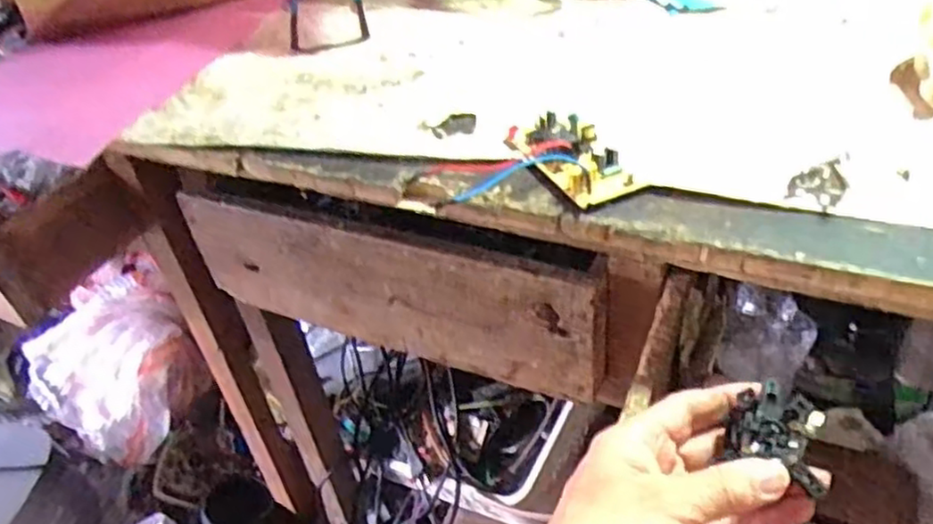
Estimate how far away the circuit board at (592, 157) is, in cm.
46.3
